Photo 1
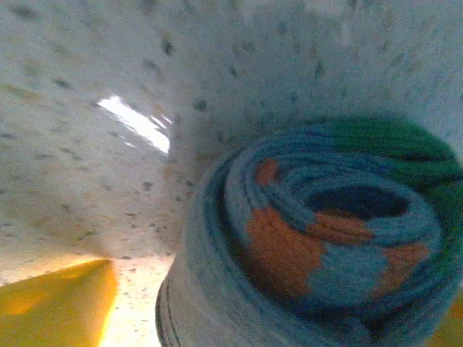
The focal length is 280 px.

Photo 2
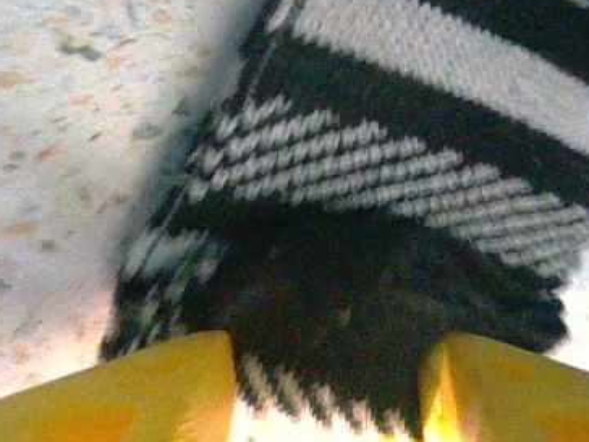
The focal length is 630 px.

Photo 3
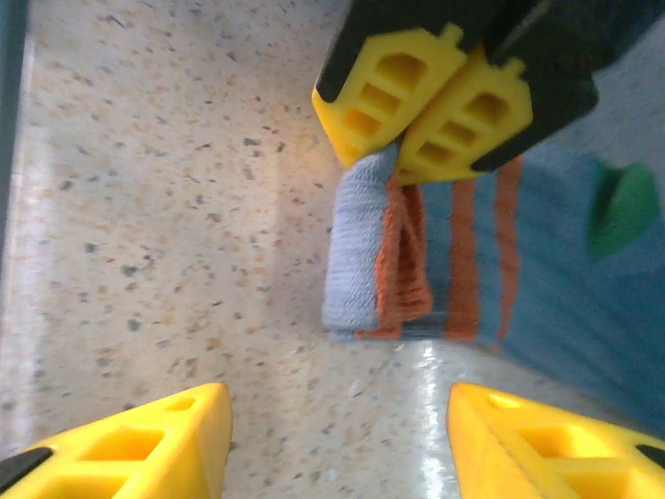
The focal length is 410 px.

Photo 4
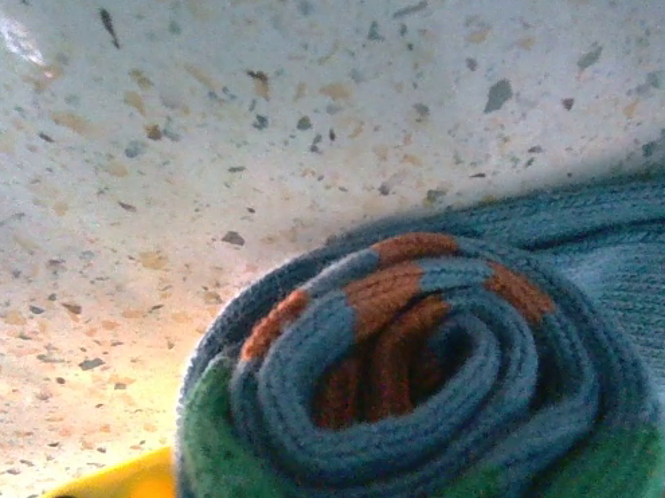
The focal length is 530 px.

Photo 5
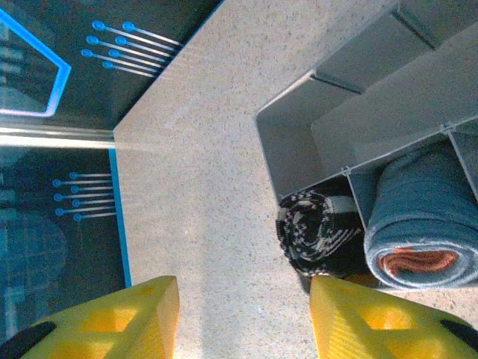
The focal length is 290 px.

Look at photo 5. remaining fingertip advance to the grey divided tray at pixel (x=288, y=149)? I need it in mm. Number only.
182
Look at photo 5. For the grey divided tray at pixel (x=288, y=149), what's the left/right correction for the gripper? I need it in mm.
41 right
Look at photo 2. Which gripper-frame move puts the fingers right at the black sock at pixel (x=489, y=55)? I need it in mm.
22 right, 41 up and 22 forward
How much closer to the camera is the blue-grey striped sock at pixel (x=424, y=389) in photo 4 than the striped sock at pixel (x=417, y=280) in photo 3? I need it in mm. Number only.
56
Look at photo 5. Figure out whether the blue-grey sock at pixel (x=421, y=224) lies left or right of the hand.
right
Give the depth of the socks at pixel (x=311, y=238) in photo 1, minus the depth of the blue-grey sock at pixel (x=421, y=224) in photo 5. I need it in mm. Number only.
-84
